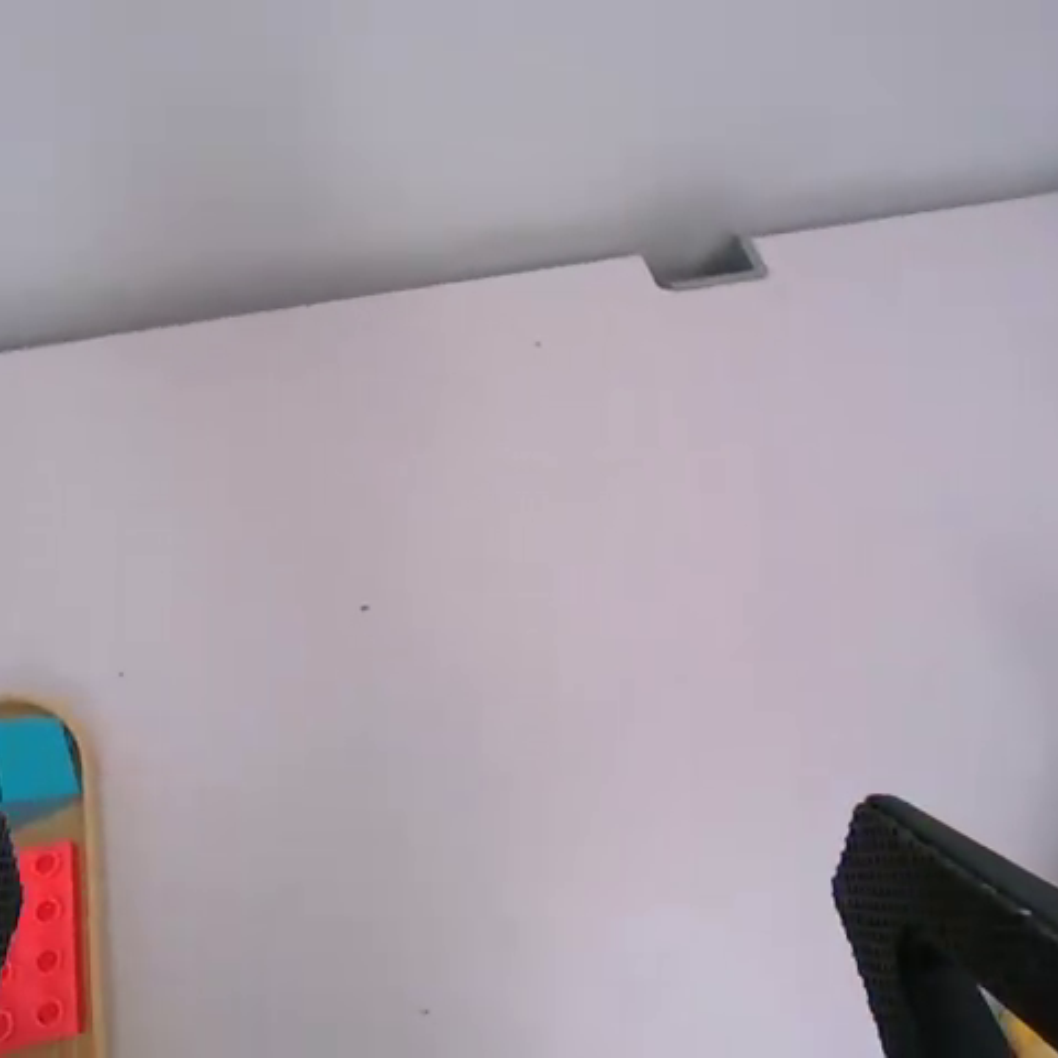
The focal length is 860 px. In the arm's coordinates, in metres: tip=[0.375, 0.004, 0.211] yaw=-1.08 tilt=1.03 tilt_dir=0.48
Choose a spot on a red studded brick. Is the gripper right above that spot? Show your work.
Red studded brick: at (42, 948)
Spot straight below the gripper: (428, 1012)
Offset right in the picture ≈ -0.133 m
Offset up in the picture ≈ 0.019 m
Picture right, in the arm's axes = (cos(yaw), sin(yaw)) = (cos(-1.08), sin(-1.08)) = (0.471, -0.882)
Picture up, in the arm's axes = (-sin(yaw), cos(yaw)) = (0.882, 0.471)
Move = offset right × picture right + offset up × picture up = -0.133 × (0.471, -0.882) + 0.019 × (0.882, 0.471) = (-0.046, 0.126) m
New position = tip + move = (0.375, 0.004) + (-0.046, 0.126) = (0.329, 0.130) m
Length of the move = √((-0.046)² + 0.126²) = 0.134 m
Lined up (within 0.02 m)? 0.134 ≥ 0.02, so no
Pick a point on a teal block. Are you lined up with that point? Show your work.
Teal block: at (36, 757)
Spot straight below the gripper: (428, 1012)
Offset right in the picture ≈ -0.145 m
Offset up in the picture ≈ 0.082 m
Picture right, in the arm's axes = (cos(yaw), sin(yaw)) = (cos(-1.08), sin(-1.08)) = (0.471, -0.882)
Picture up, in the arm's axes = (-sin(yaw), cos(yaw)) = (0.882, 0.471)
Move = offset right × picture right + offset up × picture up = -0.145 × (0.471, -0.882) + 0.082 × (0.882, 0.471) = (0.004, 0.167) m
New position = tip + move = (0.375, 0.004) + (0.004, 0.167) = (0.379, 0.171) m
Length of the move = √(0.004² + 0.167²) = 0.167 m
Lined up (within 0.02 m)? 0.167 ≥ 0.02, so no
